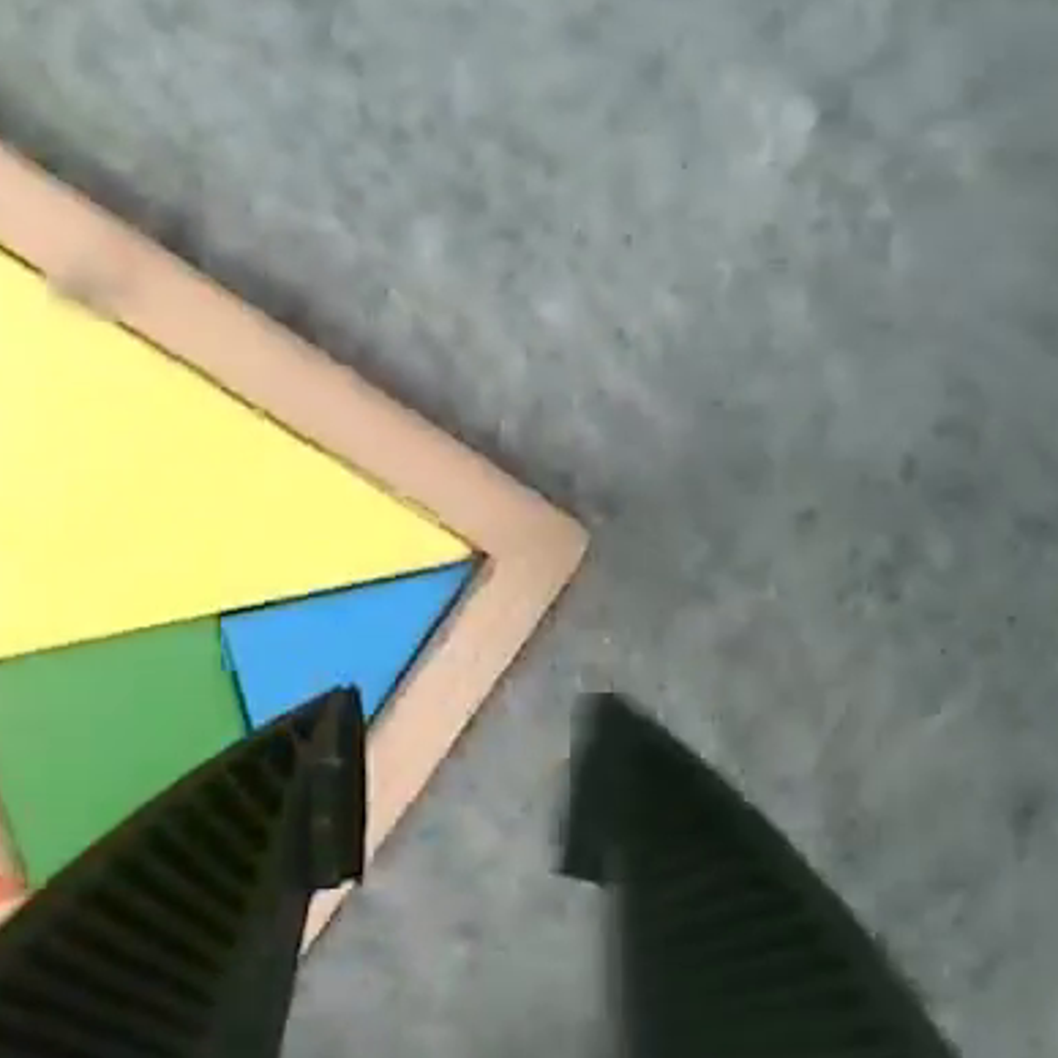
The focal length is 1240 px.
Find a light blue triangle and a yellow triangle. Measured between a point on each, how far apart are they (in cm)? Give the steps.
Light blue triangle: pixel (309, 647), depth ~ 17.1 cm
Yellow triangle: pixel (102, 492), depth ~ 16.2 cm
Gap in the image plane ~ 3.4 cm
Depth gap = 17.1 - 16.2 = 0.9 cm
Total distance = sqrt(gap in the image plane**2 + depth gap**2) = sqrt(3.4**2 + 0.9**2) = 3.5 cm
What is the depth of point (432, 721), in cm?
17.8
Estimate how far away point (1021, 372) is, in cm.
17.9
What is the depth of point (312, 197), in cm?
16.4
